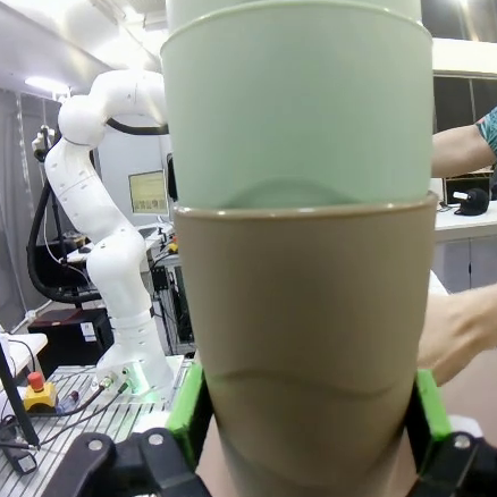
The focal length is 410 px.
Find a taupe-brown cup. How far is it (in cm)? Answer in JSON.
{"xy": [306, 297], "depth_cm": 9.0}
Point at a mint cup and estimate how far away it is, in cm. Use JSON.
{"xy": [301, 99], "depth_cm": 7.9}
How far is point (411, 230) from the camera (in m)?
0.092
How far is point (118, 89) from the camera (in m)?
0.829
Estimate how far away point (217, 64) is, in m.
0.080
